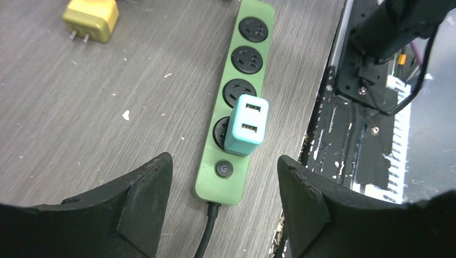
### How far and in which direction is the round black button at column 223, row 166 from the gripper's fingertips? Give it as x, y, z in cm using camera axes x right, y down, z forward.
(-0.1, 1.6, 6.5)

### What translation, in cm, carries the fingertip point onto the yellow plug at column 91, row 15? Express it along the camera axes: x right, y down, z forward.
(-13.9, -13.7, 8.9)

